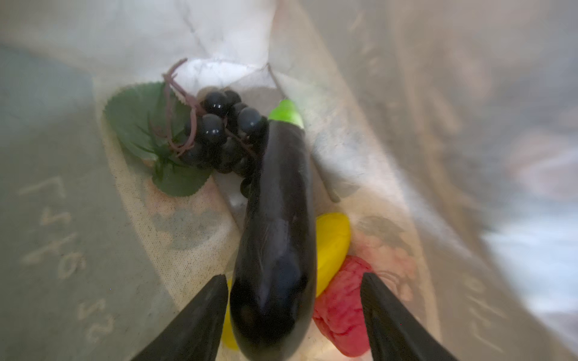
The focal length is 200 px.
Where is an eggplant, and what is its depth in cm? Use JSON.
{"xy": [271, 300], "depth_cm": 8.6}
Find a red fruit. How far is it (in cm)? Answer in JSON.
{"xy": [338, 312], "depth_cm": 14.9}
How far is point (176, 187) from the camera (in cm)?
14.0
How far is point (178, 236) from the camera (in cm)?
13.8
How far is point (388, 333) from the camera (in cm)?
7.1
